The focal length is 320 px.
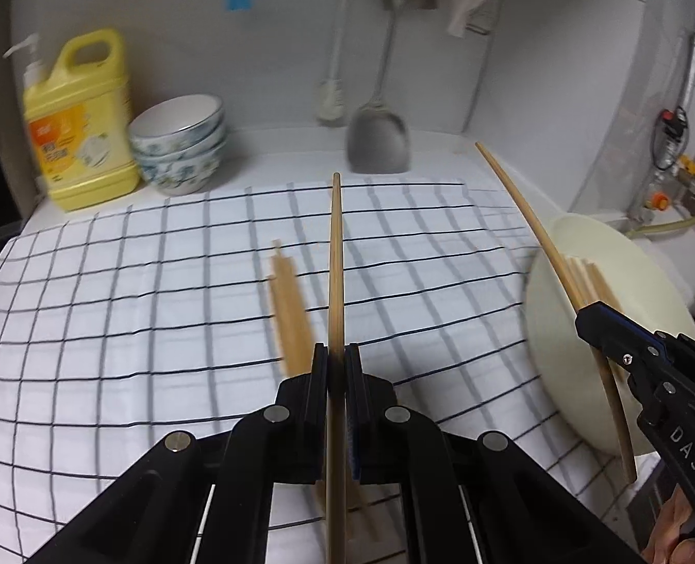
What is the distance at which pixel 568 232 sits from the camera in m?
0.305

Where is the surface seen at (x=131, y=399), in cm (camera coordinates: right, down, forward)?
(-15.1, 8.5, 17.3)

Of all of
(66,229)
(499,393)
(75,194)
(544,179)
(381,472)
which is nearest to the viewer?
(381,472)

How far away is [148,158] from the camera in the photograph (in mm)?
273

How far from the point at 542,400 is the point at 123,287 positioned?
38.2 cm

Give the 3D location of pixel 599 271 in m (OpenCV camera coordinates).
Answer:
(0.330, -0.011, 0.315)

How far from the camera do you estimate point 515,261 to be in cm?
33.9

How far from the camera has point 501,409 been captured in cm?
21.4

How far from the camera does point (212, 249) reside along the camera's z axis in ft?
0.922

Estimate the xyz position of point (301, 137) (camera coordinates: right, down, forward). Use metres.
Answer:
(-0.067, -0.215, 0.433)

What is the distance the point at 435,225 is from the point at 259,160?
259mm

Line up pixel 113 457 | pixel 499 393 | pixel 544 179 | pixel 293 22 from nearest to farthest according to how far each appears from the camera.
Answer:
pixel 113 457 < pixel 499 393 < pixel 293 22 < pixel 544 179

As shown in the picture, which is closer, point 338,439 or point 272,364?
point 338,439

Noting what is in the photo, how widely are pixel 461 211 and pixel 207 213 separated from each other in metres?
0.305

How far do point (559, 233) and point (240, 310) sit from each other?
0.340m

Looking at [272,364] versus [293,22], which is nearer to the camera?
[272,364]

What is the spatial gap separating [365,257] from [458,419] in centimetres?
17.1

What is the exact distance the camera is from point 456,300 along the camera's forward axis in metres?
0.285

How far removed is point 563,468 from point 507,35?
1.958 ft

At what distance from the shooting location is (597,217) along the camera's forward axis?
0.408 meters

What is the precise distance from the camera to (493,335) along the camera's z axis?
263mm

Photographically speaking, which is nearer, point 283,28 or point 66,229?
point 66,229

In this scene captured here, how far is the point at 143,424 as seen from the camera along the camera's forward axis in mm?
164
